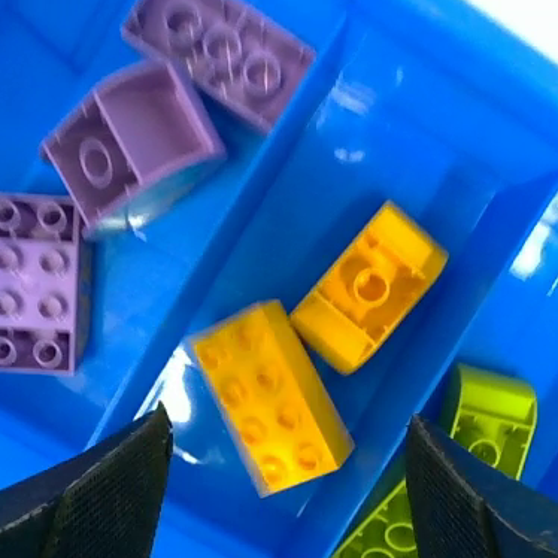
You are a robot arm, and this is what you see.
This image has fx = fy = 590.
the yellow lego at (285, 424) camera depth:
21 cm
the yellow lego at (285, 424) overall length:
6 cm
the yellow lego at (285, 424) width estimate:
4 cm
